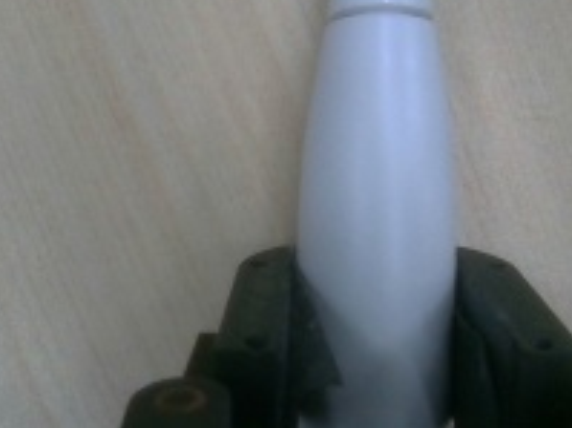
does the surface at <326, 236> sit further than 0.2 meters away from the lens No.
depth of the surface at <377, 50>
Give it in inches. 3
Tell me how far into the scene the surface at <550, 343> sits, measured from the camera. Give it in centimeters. 7
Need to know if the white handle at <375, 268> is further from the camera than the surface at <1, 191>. No.
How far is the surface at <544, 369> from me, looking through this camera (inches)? 3
